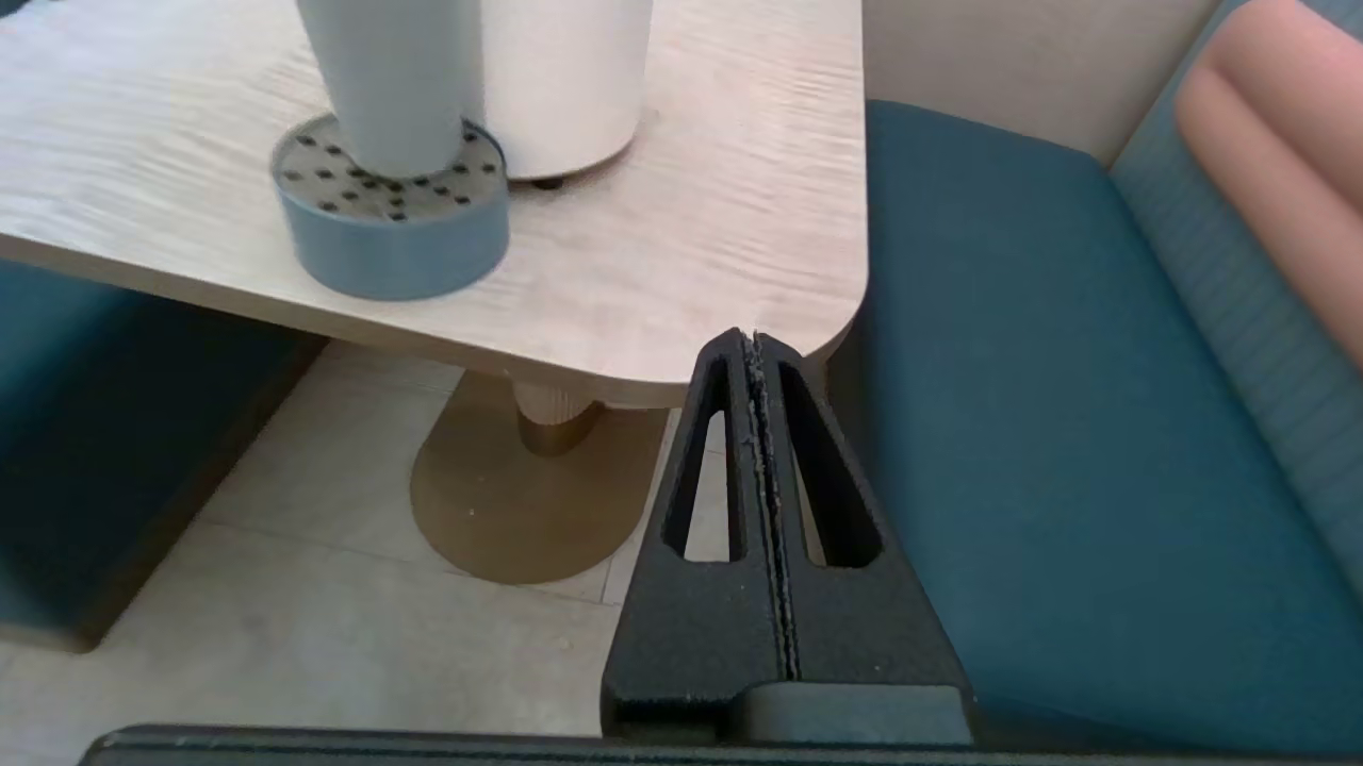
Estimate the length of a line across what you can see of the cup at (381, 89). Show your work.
Actual span ≈ 8.0 cm
Edges: (327, 89), (479, 89)
Span in pixels = 479 - 327 = 152 px
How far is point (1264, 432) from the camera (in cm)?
91.2
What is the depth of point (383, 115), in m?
0.328
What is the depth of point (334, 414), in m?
1.137
